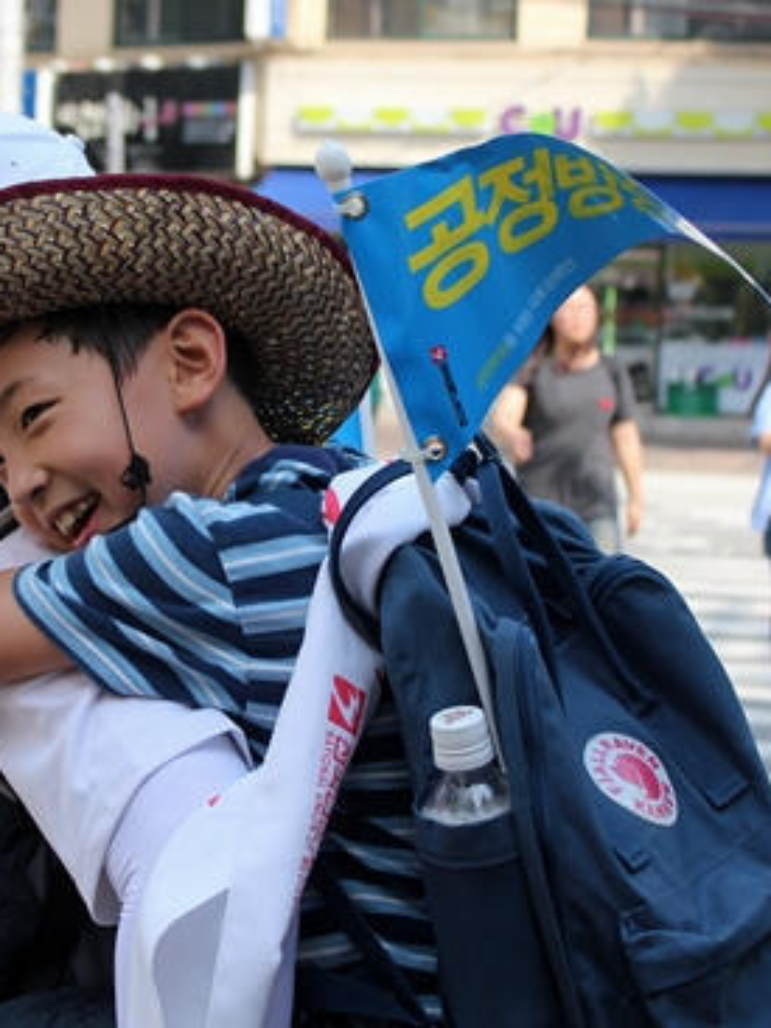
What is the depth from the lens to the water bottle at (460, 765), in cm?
136.0
